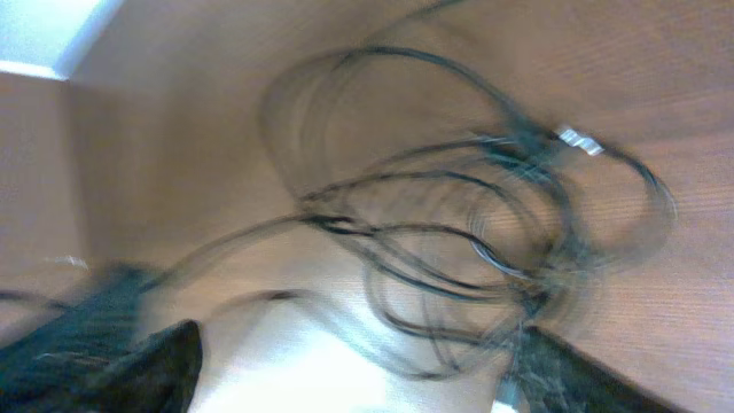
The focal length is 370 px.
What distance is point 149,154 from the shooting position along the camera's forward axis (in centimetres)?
56.4

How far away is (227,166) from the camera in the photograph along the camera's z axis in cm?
43.6

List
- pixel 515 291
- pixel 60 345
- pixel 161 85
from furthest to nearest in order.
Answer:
pixel 161 85 → pixel 515 291 → pixel 60 345

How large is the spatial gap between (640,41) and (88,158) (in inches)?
35.01

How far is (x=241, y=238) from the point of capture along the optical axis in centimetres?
43.2

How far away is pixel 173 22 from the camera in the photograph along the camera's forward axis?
1.585 ft

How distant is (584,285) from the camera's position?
21.8 cm

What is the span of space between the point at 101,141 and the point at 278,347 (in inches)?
21.87

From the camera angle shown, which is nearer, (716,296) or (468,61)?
(716,296)

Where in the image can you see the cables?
(460, 218)

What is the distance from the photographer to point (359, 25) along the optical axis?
300 millimetres

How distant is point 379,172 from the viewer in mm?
302

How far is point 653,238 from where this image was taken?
0.20 meters

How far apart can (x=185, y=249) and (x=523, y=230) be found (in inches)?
17.97

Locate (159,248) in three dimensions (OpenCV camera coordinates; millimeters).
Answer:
(-315, 66, 573)

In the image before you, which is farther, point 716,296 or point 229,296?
point 229,296

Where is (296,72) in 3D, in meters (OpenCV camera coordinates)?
(-0.063, -0.125, 0.350)

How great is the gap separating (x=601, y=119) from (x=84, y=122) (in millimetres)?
879
